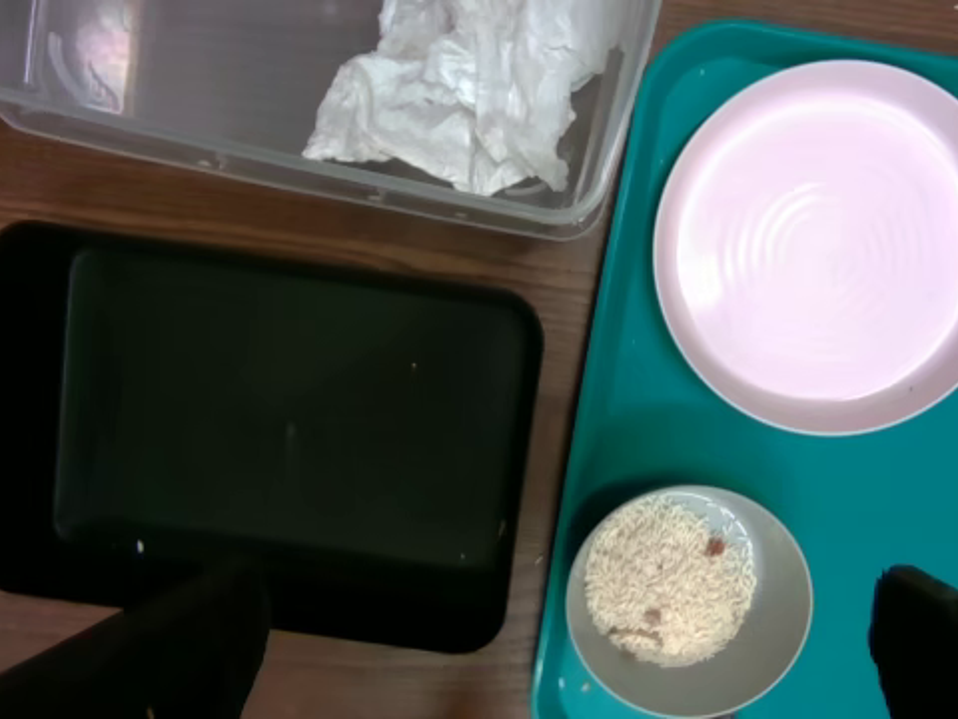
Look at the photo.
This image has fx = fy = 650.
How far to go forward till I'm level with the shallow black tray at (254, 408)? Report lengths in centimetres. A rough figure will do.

~23 centimetres

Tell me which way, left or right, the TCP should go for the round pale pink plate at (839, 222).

Right

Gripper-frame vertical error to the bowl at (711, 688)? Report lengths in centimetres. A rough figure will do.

Down 23 centimetres

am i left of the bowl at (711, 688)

Yes

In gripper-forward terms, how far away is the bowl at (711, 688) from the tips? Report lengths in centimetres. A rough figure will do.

~15 centimetres

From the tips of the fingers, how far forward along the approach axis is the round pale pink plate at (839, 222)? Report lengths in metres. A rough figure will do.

~0.26 metres

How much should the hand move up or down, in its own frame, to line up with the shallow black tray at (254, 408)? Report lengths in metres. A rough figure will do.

Down 0.10 metres

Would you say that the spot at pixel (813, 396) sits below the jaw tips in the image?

No

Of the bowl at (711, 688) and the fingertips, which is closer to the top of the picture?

The fingertips

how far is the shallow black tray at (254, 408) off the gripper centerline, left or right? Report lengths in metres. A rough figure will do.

Left 0.17 metres

